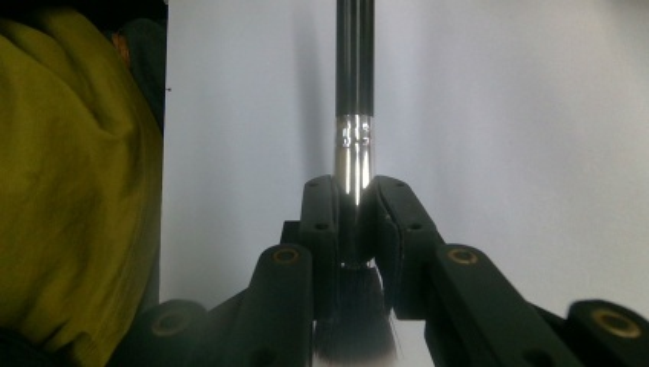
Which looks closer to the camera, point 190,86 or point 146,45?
point 190,86

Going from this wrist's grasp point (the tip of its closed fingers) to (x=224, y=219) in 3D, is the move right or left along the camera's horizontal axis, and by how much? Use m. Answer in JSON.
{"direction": "left", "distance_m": 0.059}

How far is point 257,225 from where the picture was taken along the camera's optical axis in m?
0.167

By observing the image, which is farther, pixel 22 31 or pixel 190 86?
pixel 22 31

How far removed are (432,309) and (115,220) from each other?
243 mm

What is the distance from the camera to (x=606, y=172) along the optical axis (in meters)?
0.162

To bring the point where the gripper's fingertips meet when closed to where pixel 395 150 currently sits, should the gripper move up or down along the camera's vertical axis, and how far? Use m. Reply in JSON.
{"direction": "up", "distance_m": 0.023}

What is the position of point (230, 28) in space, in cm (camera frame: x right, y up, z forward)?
(-5.5, 9.0, 19.2)

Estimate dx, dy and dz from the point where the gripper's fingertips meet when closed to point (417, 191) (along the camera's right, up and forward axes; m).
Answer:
(0.038, 0.002, 0.054)

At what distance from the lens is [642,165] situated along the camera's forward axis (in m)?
0.162

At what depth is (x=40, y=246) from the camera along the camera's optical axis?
219mm

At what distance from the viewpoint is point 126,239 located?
0.777ft

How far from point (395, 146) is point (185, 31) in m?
0.138

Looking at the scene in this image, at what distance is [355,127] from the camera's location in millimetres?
83

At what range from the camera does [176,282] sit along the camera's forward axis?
16.3cm

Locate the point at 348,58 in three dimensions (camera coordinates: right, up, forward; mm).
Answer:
(6, 31, 83)

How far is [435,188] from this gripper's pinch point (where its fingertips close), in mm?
71

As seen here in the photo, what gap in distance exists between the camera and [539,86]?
0.174 metres

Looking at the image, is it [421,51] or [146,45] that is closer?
[421,51]

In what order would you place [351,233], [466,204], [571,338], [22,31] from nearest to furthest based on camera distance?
[571,338], [351,233], [466,204], [22,31]

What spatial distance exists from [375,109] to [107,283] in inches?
8.50

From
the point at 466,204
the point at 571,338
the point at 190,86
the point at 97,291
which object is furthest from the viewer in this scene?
the point at 97,291

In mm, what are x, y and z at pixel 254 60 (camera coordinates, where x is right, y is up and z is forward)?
(-39, 69, 187)

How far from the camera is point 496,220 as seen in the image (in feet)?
0.528

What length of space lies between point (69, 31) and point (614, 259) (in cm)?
41.0

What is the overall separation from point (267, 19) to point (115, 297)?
212 millimetres

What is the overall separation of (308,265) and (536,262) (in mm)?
139
